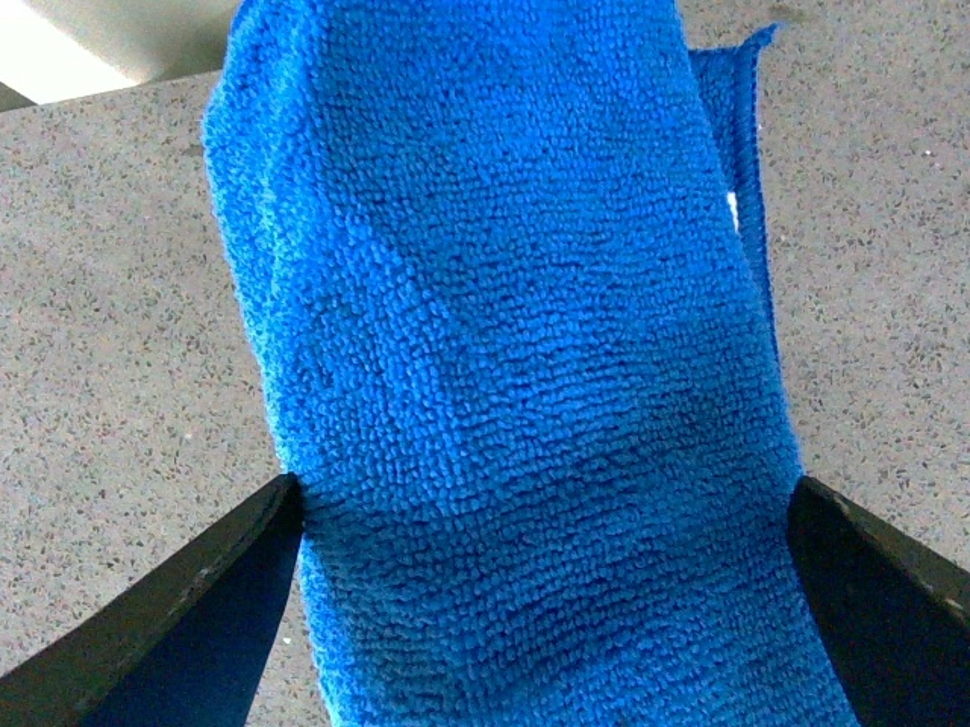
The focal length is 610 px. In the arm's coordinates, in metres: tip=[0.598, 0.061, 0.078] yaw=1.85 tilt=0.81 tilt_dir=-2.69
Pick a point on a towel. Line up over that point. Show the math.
Towel: at (516, 349)
Going straight down, the gripper lands at: (537, 499)
Error right in the image ≈ -0.002 m
Error up in the image ≈ 0.021 m
Image right, in the arm's axes = (cos(yaw), sin(yaw)) = (cos(1.85), sin(1.85)) = (-0.276, 0.961)
Image up, in the arm's axes = (-sin(yaw), cos(yaw)) = (-0.961, -0.276)
Move = error right * image right + error up * image up = -0.002 * (-0.276, 0.961) + 0.021 * (-0.961, -0.276) = (-0.020, -0.008) m
Target = tip + move = (0.598, 0.061) + (-0.020, -0.008) = (0.578, 0.053) m
Distance to move = sqrt((-0.020)^2 + (-0.008)^2) = 0.022 m
Lined up before moving (within 0.02 m)? 0.022 >= 0.02, so no
